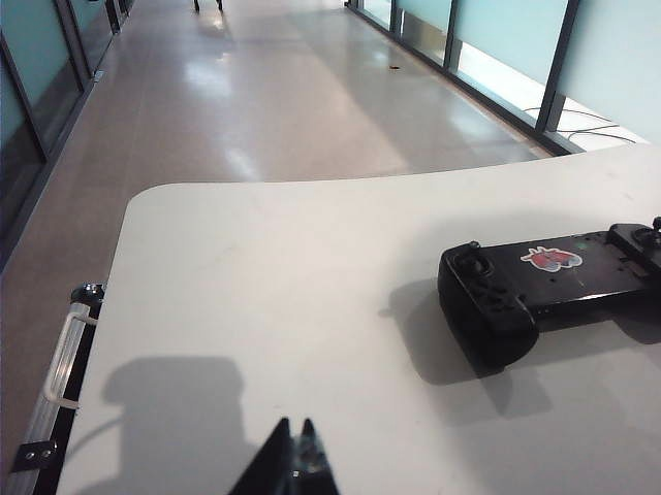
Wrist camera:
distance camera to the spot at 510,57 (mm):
2555
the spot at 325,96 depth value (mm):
2952
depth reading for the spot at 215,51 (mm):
3742
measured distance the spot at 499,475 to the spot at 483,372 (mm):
77
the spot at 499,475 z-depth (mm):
284
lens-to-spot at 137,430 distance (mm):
302
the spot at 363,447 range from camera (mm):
297
